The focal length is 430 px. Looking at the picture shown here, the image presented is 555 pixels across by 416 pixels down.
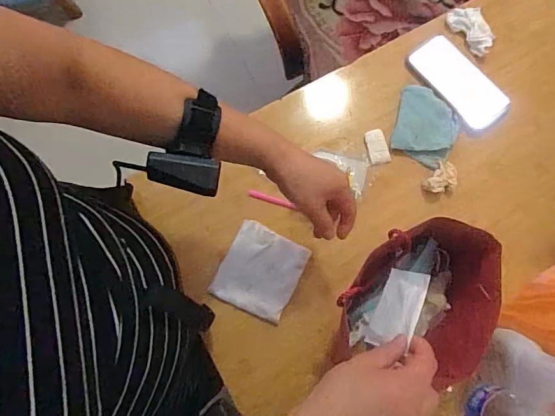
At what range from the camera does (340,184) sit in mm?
459

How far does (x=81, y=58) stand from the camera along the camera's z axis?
1.171 ft

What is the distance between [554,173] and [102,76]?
0.663 m

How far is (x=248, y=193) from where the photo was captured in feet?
2.128

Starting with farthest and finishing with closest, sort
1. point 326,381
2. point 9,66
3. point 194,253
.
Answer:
point 194,253
point 326,381
point 9,66

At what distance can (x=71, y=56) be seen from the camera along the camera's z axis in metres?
0.353

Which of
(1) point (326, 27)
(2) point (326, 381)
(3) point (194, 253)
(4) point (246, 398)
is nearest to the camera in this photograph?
(2) point (326, 381)

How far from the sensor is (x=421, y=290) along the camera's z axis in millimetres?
434

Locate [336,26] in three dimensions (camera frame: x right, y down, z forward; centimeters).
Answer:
(14.7, -45.0, 105.5)

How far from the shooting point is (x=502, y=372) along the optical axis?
0.487 metres

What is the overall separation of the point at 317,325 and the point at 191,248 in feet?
0.683

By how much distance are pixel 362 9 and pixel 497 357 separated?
0.874 metres

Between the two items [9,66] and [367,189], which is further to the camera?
[367,189]

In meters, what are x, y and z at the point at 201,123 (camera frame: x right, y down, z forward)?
(-0.073, -0.081, 0.413)

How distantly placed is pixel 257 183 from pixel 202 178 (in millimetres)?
223

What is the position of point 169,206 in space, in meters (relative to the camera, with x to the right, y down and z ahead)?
(-0.160, -0.003, 0.644)

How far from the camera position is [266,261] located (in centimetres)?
61.7

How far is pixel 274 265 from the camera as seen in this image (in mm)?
615

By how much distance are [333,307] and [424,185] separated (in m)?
0.230

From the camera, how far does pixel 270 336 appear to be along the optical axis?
58.8 cm

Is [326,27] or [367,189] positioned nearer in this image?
[367,189]

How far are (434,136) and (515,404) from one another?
37.9 centimetres

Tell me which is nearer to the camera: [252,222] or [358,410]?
[358,410]
